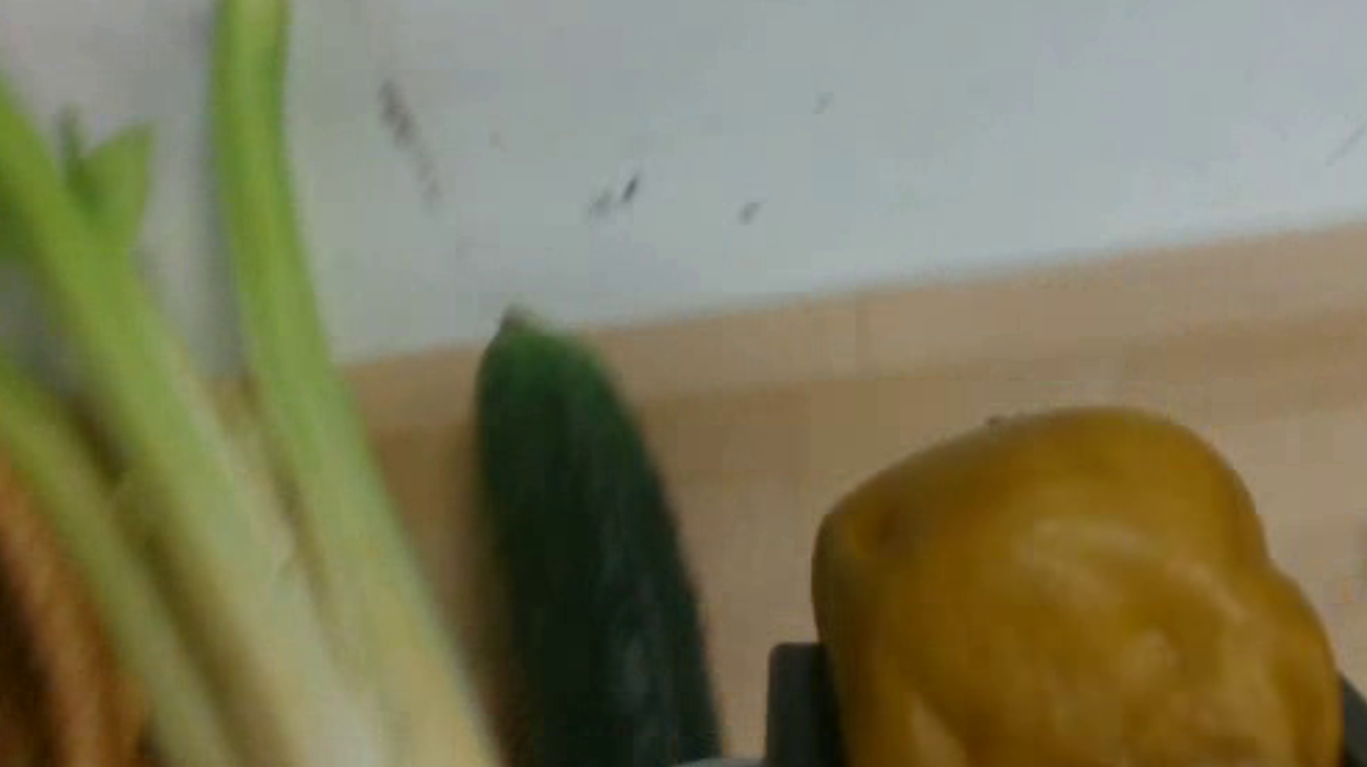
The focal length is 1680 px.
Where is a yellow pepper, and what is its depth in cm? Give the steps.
Pixel: (1090, 687)
Endpoints: (844, 724), (1337, 685)
Size in the image = sqrt((1337 - 844)^2 + (724 - 685)^2) = 495 px
Real size ≈ 4.4 cm
Depth = focal length * real size / size in the image = 1680 * 4.4 / 495 = 14.9 cm
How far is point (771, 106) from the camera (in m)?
0.417
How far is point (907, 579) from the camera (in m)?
0.152
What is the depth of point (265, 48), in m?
0.419
